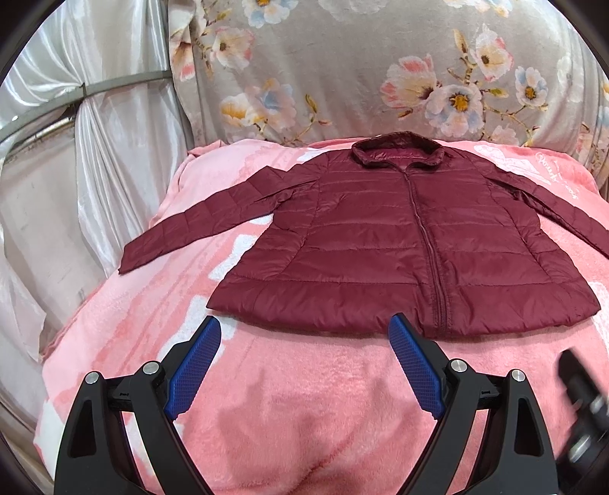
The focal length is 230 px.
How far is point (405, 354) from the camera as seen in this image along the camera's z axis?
0.297 feet

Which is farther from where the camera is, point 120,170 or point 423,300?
point 120,170

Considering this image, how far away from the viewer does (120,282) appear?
0.377 metres

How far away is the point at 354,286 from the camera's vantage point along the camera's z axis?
0.770ft

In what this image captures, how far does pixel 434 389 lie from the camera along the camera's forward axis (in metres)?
0.061

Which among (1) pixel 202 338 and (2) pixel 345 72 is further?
(2) pixel 345 72

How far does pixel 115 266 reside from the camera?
0.445 meters

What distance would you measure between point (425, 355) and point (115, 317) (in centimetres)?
44.0

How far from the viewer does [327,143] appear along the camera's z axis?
0.716 metres

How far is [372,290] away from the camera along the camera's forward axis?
223mm

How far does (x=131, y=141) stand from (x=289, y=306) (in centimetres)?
62.2

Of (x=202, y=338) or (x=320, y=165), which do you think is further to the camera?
(x=320, y=165)

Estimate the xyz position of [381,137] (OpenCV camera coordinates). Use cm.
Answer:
(19.8, -30.7, 54.0)

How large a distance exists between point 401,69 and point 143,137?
0.748 meters

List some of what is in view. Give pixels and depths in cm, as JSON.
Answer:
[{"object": "floral quilt", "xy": [343, 68], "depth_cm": 50.0}, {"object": "pink blanket", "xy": [289, 399], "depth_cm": 18.0}, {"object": "maroon puffer jacket", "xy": [380, 243], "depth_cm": 28.8}]

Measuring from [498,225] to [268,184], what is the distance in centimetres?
46.4

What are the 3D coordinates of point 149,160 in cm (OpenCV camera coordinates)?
(-45.6, -27.4, 53.3)

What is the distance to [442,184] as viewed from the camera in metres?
0.402
